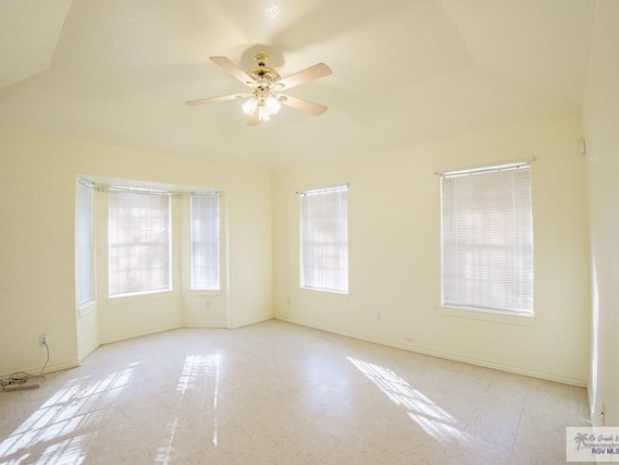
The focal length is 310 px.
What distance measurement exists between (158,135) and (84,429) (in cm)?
313

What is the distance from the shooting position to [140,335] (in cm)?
463

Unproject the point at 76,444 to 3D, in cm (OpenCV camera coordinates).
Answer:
(-165, 150, 217)

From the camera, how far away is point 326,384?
3.11 m

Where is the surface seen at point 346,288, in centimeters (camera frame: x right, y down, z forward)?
(55, 84, 480)

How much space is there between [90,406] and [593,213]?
433 cm

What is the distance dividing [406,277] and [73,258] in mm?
4027

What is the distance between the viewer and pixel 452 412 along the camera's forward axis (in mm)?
2621

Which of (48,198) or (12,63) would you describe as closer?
(12,63)

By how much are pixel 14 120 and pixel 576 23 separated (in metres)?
4.75

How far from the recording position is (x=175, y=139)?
4.06 metres

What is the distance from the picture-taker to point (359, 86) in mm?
3046

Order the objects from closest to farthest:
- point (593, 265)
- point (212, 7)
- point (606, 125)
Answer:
point (606, 125), point (212, 7), point (593, 265)

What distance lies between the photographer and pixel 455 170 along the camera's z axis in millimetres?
3708

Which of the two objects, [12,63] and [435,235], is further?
[435,235]

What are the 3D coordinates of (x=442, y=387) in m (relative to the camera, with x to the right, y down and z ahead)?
(1.27, 1.48, 3.07)

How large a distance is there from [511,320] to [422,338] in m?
1.00

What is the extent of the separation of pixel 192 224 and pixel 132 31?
3312 millimetres

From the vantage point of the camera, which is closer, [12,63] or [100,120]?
[12,63]

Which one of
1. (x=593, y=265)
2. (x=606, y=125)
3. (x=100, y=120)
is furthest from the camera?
(x=100, y=120)

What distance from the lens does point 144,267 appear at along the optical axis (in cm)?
483

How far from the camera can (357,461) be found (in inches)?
80.5

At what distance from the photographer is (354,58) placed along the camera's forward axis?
2594mm
